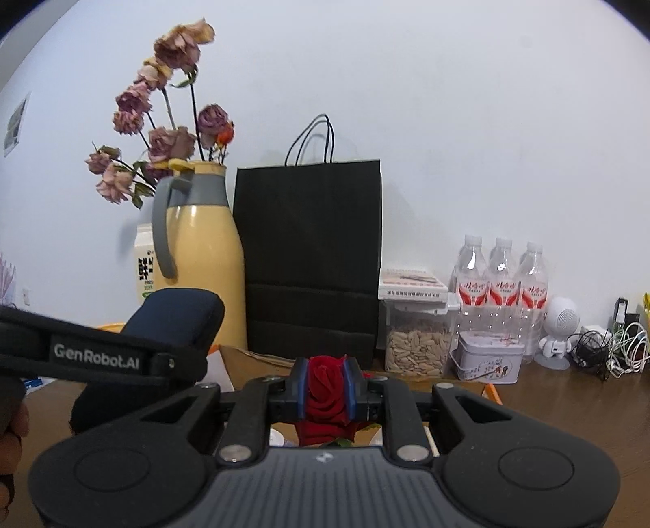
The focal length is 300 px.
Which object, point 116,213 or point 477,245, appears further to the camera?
point 116,213

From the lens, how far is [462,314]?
483mm

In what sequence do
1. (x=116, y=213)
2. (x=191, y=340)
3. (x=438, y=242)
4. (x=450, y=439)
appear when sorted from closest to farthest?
(x=450, y=439), (x=191, y=340), (x=438, y=242), (x=116, y=213)

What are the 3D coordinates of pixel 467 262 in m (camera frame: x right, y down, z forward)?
(0.251, -0.054, 0.493)

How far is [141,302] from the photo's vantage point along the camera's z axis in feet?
1.557

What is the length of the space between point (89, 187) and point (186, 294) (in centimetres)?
88.6

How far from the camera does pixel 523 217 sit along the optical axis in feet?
1.563

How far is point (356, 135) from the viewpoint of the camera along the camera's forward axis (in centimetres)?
52.1

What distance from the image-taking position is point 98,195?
0.692m

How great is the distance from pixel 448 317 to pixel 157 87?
24.96 inches

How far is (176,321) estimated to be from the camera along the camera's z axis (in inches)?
7.07

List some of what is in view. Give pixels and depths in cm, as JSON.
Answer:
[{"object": "pouch", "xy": [179, 321], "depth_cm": 18.1}]

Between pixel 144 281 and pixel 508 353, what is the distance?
620 millimetres

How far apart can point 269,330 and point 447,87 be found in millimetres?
577

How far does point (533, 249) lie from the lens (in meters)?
0.451

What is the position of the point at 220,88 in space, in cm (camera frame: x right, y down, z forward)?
(-24.5, -47.9, 55.5)

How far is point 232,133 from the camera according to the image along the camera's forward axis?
0.357 metres

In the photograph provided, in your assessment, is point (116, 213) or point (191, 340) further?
point (116, 213)
